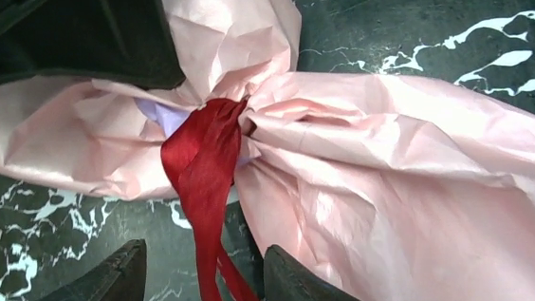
Would turning the camera right swing it away from or toward the pink paper near (x=431, y=195)?

Toward

Should someone behind the camera, looking the same way, grab the pink paper near (x=431, y=195) with their left or right hand to avoid reaching across their body?

Right

